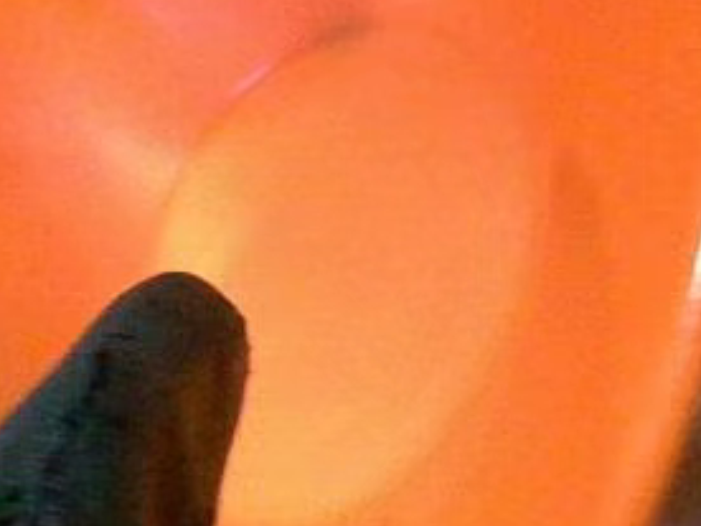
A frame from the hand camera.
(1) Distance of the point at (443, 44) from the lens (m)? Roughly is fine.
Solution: 0.17 m
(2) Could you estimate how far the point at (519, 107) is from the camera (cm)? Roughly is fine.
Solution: 15 cm
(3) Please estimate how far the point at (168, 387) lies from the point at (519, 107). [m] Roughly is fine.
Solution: 0.08 m
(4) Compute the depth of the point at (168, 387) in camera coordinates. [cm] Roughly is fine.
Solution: 8 cm
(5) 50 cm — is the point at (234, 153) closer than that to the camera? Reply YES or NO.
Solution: YES
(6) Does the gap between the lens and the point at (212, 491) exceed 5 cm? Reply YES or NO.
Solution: YES
